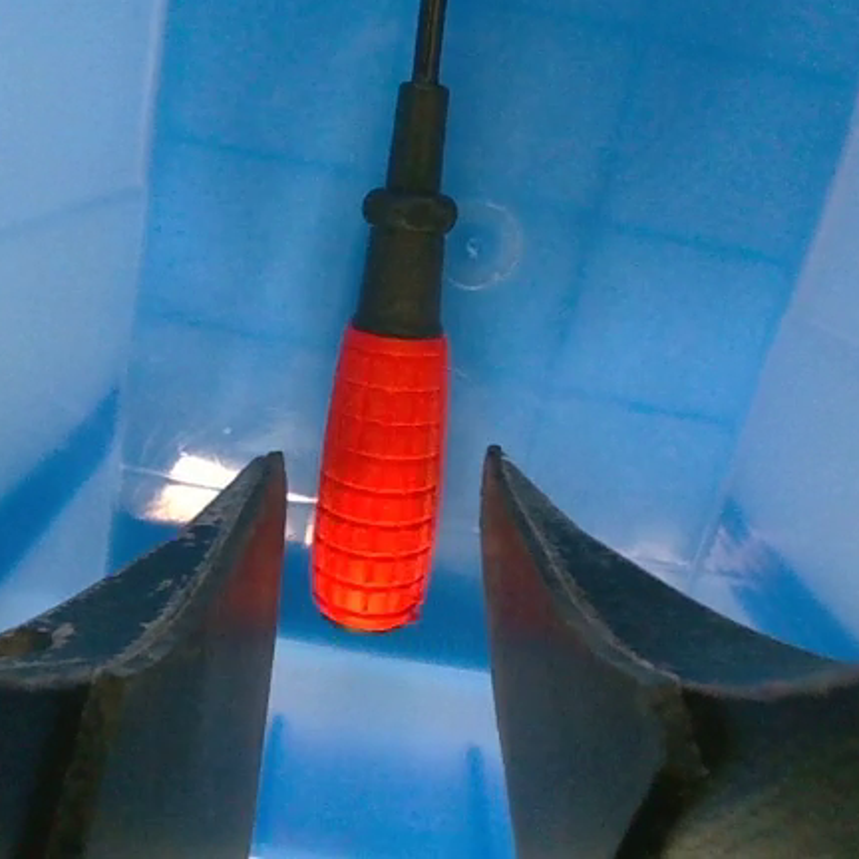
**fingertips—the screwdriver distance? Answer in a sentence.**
I'd put it at 0.004 m.

